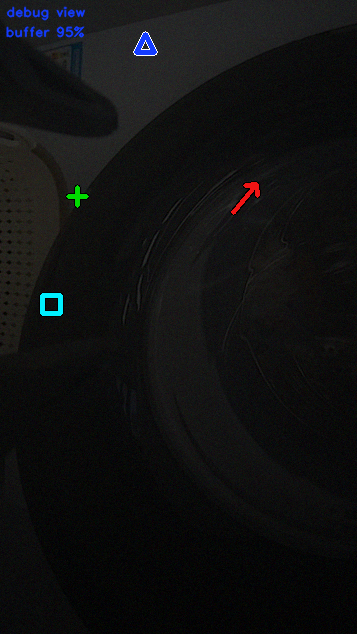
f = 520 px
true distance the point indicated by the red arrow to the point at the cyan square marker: 208 millimetres
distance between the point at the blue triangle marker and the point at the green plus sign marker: 181 millimetres
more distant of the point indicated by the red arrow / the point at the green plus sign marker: the point at the green plus sign marker
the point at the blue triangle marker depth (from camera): 509 millimetres
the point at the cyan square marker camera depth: 439 millimetres
